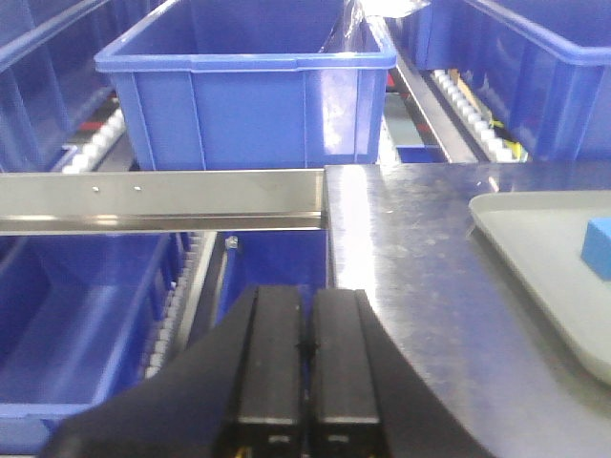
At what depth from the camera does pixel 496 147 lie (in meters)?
0.703

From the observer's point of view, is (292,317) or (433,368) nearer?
(292,317)

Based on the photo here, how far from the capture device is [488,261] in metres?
0.387

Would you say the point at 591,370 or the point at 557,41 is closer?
the point at 591,370

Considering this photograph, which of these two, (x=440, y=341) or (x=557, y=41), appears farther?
(x=557, y=41)

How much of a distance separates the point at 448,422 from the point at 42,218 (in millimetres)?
659

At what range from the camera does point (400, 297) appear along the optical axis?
351 mm

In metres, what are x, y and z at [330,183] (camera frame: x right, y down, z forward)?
(0.038, -0.027, 0.532)

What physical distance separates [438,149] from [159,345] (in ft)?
2.902

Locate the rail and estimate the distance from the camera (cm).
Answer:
[229,183], 59.8 cm

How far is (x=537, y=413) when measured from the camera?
0.866 ft

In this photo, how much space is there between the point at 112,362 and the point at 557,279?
829mm

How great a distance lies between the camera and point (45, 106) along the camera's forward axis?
0.660 meters

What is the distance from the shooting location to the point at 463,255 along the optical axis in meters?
0.397

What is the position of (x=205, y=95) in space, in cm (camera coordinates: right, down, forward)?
(-10.7, -13.0, 55.3)

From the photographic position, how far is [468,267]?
15.03 inches

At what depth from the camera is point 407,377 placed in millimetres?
84

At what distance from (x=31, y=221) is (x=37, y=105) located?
0.517ft
